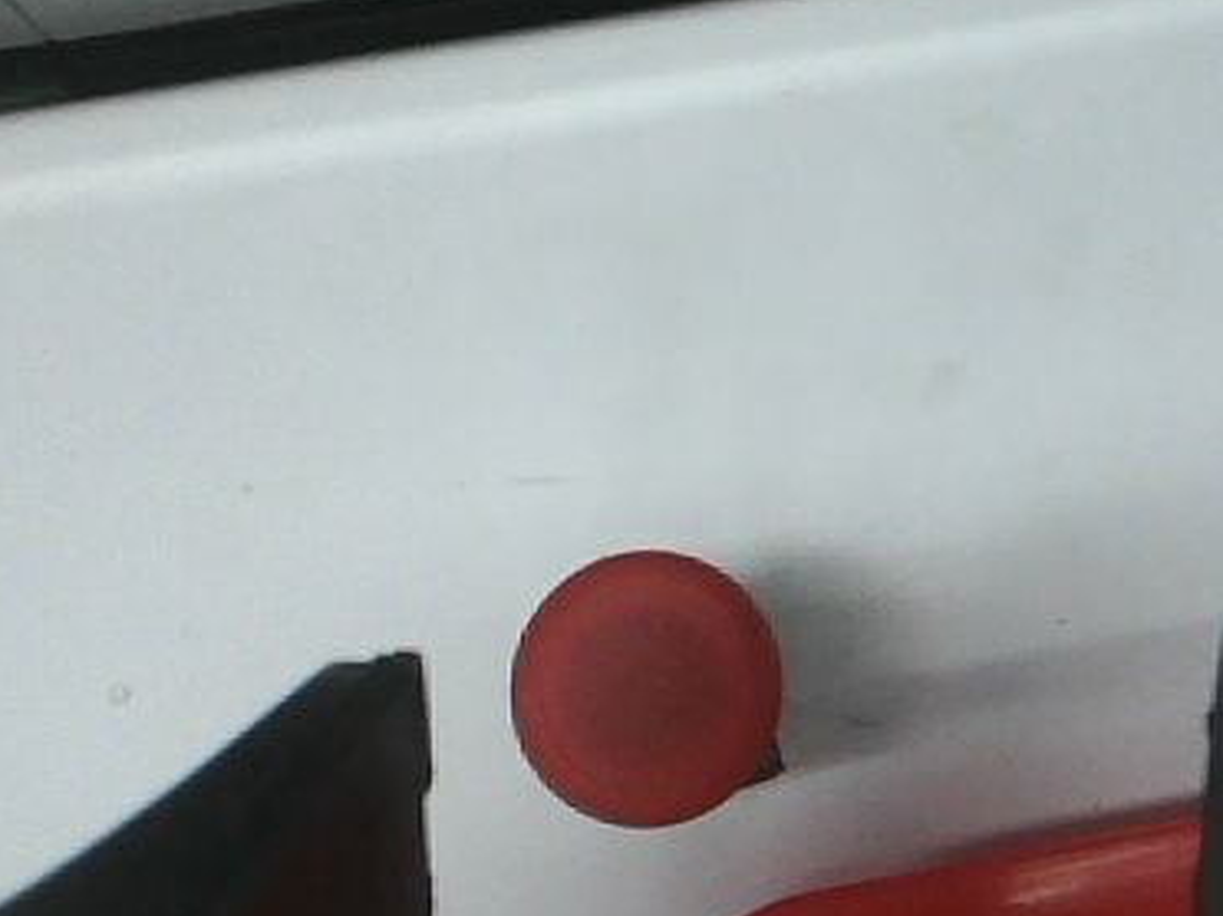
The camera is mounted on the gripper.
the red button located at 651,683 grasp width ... 3.7 centimetres
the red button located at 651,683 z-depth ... 22.5 centimetres
